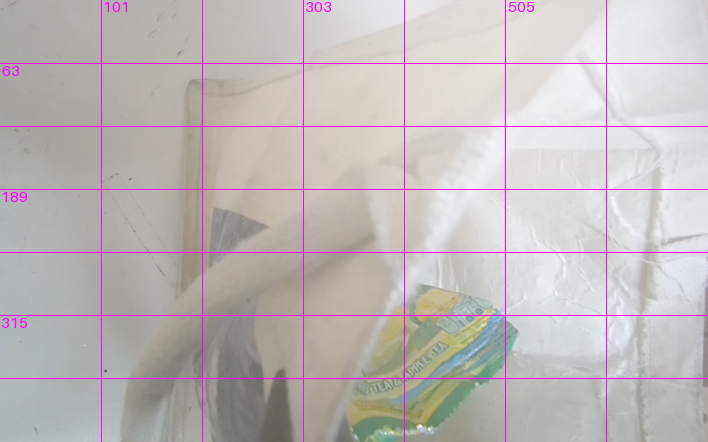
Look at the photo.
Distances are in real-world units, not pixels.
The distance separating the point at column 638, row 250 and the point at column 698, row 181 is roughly 5.5 centimeters.
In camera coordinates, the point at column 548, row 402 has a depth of 30.6 centimeters.
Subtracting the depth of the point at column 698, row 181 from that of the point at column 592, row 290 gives 6.6 centimeters.
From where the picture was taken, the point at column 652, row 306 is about 28.0 centimeters away.
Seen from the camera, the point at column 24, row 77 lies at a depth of 22.4 centimeters.
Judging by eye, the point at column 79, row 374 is 24.1 centimeters from the camera.
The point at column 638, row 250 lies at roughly 26.4 centimeters from the camera.
